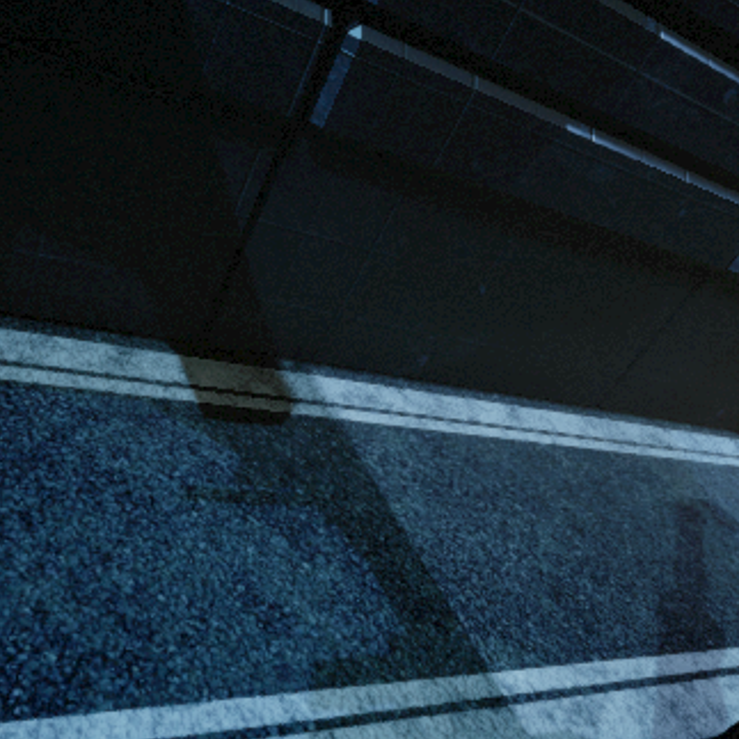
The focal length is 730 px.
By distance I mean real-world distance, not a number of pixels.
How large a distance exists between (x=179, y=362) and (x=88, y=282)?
43.7 inches

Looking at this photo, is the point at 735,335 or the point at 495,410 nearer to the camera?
the point at 495,410

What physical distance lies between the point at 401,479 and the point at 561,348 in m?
3.54

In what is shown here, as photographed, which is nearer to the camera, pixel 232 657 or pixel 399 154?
pixel 232 657

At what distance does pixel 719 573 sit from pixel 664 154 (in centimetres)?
442

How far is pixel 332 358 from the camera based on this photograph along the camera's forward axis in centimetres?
789

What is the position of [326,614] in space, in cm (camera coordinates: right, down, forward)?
(-32, 170, 494)

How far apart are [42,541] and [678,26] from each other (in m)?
6.90

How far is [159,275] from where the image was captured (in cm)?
634

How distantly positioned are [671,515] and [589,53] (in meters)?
5.17

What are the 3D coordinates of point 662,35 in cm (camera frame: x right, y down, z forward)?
(242, -282, 699)

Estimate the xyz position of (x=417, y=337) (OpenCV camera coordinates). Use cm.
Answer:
(46, -32, 825)

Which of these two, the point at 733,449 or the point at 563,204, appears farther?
the point at 733,449

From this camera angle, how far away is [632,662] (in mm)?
6242

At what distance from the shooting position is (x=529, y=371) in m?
9.50

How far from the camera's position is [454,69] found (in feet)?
20.7

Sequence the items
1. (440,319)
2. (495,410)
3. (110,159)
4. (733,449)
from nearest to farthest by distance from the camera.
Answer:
(110,159) < (440,319) < (495,410) < (733,449)

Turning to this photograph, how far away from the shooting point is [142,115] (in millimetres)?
5480

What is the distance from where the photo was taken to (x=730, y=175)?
8526 mm

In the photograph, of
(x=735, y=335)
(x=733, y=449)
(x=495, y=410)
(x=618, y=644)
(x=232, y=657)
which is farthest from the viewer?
(x=733, y=449)

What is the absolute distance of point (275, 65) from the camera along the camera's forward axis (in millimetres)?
5521

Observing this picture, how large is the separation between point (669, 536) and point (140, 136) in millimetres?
6848

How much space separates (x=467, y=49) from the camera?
6.19 m
